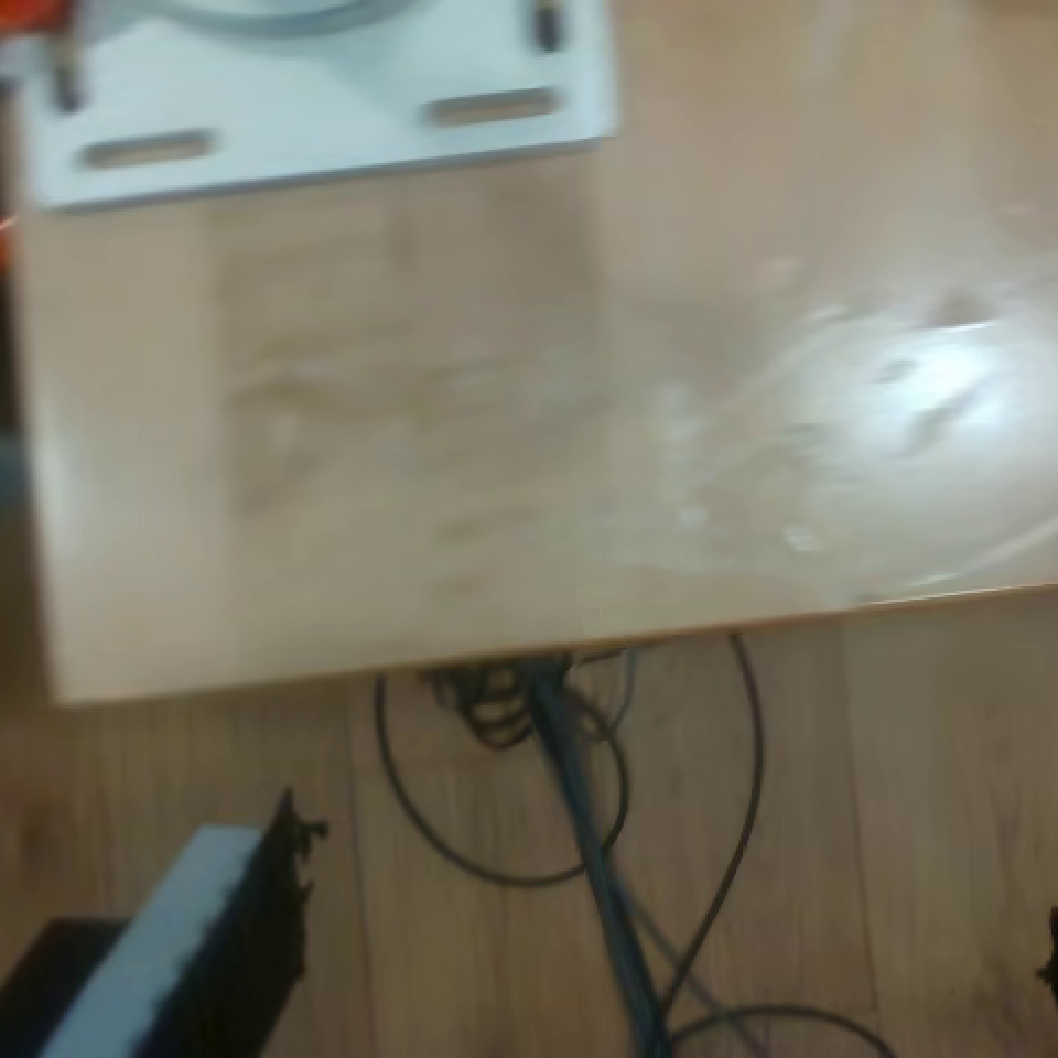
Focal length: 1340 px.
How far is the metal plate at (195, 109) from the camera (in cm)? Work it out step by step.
True span ≈ 12.7 cm
Edges: (22, 112), (610, 36)
Span in the image = √((610 - 22)² + (112 - 36)²) = 593 px
Depth = focal length · true span / span in the image = 1340 · 12.7 / 593 = 28.7 cm
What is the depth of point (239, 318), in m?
0.299
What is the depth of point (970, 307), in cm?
30.4
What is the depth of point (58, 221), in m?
0.295
